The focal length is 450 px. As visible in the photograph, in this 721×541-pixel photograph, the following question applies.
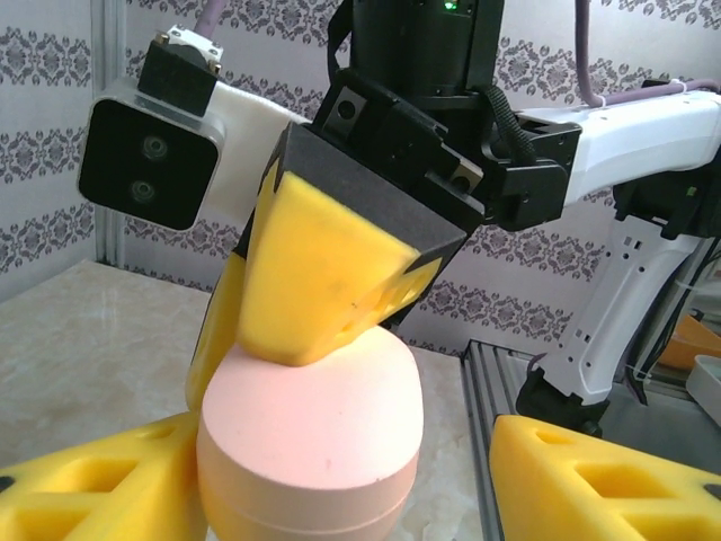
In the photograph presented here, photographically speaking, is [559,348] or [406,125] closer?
[406,125]

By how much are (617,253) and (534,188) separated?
0.25 metres

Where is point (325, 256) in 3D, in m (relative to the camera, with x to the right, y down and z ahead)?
(-0.006, -0.004, 0.091)

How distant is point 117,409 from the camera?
20.28 inches

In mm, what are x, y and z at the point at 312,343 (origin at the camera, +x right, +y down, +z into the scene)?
(-8, 14, 87)

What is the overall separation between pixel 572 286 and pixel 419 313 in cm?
27.4

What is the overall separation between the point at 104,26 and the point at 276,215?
82.4 cm

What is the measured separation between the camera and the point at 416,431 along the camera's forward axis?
0.08 metres

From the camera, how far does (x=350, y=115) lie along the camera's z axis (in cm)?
14.8

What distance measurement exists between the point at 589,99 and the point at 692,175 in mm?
148

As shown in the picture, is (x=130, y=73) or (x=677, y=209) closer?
(x=677, y=209)

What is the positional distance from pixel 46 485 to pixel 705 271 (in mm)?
891

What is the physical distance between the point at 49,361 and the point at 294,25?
59.4 centimetres

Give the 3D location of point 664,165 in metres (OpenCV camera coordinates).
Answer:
(0.231, -0.081, 0.326)

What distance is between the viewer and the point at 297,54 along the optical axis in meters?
0.70

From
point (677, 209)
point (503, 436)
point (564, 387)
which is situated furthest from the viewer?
point (564, 387)

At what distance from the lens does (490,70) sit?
0.726 ft

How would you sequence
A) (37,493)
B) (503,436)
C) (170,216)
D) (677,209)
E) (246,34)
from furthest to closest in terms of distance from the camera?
(246,34), (677,209), (170,216), (503,436), (37,493)

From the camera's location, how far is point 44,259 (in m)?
0.73

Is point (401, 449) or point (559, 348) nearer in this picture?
point (401, 449)

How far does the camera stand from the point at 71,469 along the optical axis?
0.220 feet

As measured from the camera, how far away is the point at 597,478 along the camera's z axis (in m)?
0.07

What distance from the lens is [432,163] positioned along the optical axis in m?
0.14
